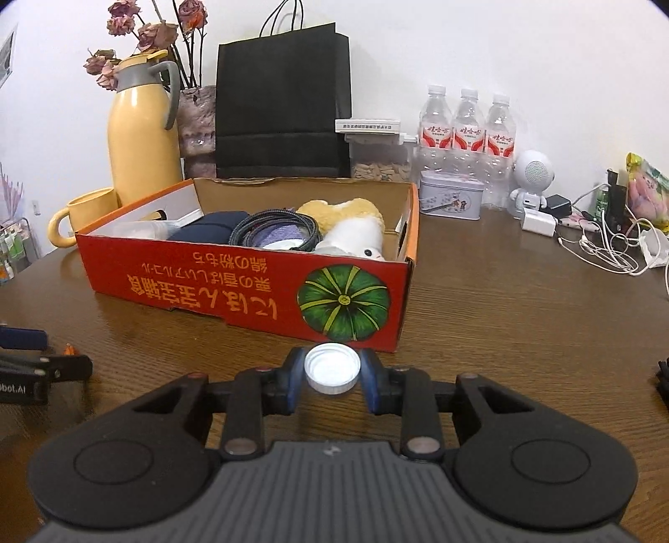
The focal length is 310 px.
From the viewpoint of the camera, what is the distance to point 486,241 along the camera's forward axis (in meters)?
0.393

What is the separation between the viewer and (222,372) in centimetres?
19.0

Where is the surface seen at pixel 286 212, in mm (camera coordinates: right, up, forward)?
(-49, 69, 313)

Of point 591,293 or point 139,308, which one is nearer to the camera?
point 139,308

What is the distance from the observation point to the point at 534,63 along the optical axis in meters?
0.401

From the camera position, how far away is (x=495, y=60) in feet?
1.398

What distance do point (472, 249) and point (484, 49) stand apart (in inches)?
16.59

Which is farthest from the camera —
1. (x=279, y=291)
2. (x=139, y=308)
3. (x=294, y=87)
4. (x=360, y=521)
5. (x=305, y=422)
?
(x=294, y=87)

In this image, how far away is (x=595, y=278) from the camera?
0.986 feet

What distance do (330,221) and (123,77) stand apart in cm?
47.8

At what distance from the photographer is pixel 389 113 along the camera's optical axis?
540 millimetres

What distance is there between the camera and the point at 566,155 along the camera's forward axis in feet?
1.534

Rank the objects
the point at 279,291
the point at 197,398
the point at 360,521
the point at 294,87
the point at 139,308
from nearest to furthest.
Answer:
the point at 360,521
the point at 197,398
the point at 279,291
the point at 139,308
the point at 294,87

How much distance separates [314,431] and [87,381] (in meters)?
0.171

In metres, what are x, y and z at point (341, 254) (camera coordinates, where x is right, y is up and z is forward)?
(0.006, 0.020, 0.240)

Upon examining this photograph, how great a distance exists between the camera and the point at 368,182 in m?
0.370

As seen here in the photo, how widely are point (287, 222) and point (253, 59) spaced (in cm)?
38.5

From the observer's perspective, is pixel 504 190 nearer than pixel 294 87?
No

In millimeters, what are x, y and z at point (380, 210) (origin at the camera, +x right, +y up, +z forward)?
(59, 88, 383)

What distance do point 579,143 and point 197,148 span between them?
78.5cm

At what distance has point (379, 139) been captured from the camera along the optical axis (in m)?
0.443

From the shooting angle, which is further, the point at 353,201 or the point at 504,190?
the point at 504,190

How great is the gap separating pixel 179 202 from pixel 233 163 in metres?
0.197
